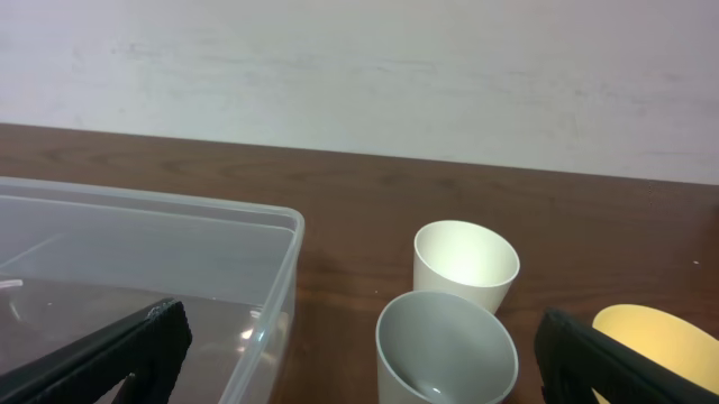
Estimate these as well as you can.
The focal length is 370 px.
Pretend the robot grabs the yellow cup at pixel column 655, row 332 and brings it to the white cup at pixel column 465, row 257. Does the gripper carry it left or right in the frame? left
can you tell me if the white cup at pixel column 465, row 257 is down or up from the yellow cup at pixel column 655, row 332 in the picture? up
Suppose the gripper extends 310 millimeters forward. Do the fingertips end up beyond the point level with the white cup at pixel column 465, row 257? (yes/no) Yes.
